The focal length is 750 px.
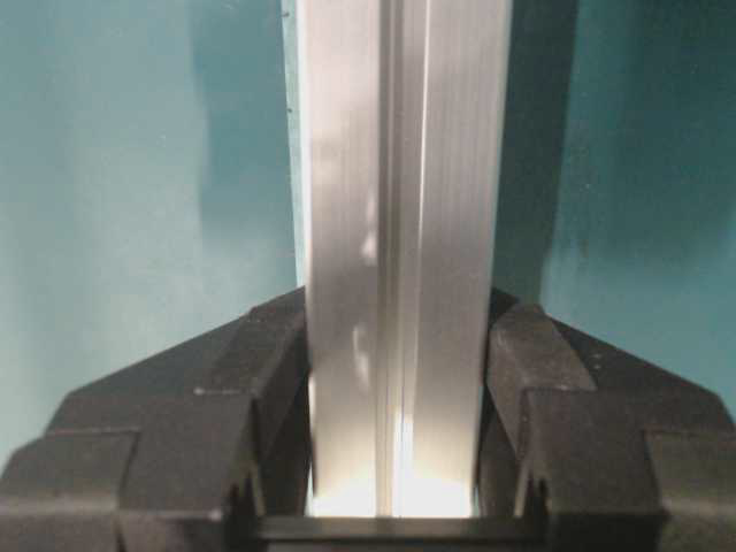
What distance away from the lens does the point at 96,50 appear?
0.158m

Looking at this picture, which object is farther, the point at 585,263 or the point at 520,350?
the point at 585,263

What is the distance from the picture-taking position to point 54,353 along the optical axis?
7.39 inches

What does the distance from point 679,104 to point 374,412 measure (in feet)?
0.317

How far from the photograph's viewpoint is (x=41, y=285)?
180mm

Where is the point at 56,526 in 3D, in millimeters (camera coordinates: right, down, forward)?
(-28, 22, 69)

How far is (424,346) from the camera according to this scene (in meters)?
0.121

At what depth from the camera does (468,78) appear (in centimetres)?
10.9

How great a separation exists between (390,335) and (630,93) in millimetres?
81

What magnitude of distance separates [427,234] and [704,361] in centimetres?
10.7

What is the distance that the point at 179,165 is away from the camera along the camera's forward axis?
169 millimetres

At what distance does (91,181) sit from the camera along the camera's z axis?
0.557 ft

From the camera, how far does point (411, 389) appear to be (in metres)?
0.125

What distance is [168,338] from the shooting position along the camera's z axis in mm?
186

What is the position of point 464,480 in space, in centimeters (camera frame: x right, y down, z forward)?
(1.7, 3.3, 12.8)

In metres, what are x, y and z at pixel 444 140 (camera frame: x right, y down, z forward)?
(0.012, -0.022, 0.112)

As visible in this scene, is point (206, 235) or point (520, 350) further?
point (206, 235)

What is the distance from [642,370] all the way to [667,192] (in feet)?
0.284

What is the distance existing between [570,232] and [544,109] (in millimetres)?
30

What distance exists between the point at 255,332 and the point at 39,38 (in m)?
0.090

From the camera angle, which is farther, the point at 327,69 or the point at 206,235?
the point at 206,235
